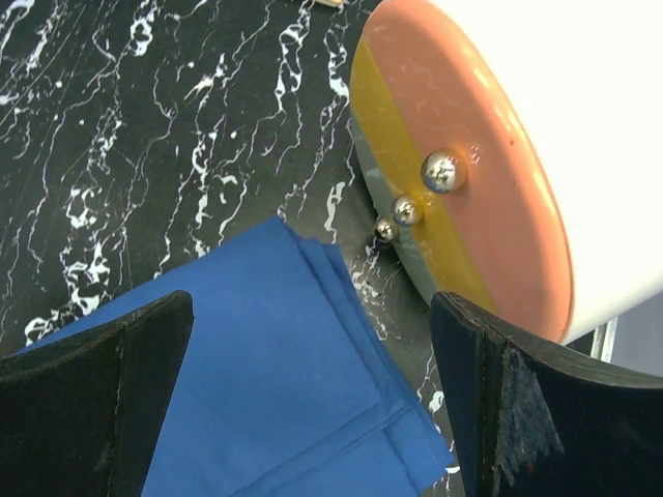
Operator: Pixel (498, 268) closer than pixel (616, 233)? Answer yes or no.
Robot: No
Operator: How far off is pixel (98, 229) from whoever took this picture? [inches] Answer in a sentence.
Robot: It's roughly 16in from the lens.
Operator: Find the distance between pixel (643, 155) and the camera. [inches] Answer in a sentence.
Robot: The camera is 6in from pixel (643, 155).
